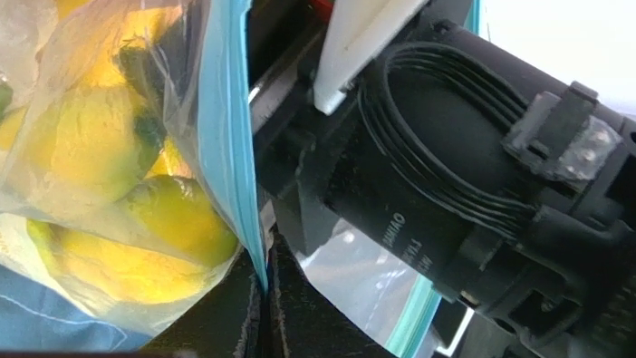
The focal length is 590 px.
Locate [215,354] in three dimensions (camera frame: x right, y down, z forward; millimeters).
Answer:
(-14, 23, 77)

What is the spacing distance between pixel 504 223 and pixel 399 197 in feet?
0.08

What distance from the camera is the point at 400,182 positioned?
5.36 inches

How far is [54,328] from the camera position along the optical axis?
0.25 meters

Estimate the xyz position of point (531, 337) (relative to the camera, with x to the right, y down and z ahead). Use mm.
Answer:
(48, 36, 137)

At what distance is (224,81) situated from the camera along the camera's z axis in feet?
0.35

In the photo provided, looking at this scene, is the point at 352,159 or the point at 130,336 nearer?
the point at 352,159

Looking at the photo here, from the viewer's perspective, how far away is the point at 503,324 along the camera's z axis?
5.68 inches

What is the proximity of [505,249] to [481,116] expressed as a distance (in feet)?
0.10

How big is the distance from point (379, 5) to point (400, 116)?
25 millimetres

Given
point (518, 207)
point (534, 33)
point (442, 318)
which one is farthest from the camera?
point (442, 318)

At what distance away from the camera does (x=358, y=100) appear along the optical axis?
0.13 metres

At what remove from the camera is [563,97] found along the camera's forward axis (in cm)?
13.5

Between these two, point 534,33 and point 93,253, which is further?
point 534,33

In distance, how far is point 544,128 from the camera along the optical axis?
0.13 meters

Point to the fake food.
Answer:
(90, 152)

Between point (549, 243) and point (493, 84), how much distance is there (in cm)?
3.7

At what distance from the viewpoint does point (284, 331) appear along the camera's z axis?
87 millimetres
